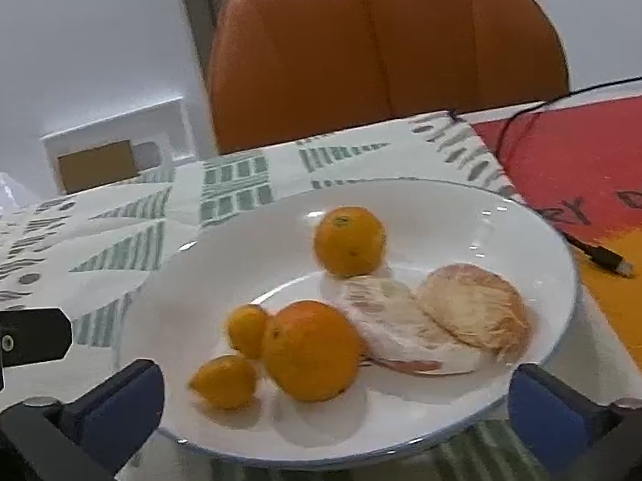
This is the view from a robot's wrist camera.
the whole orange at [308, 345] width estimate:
1.5 in.
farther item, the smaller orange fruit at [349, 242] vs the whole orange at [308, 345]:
The smaller orange fruit.
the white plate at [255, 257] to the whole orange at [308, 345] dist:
4.3 in.
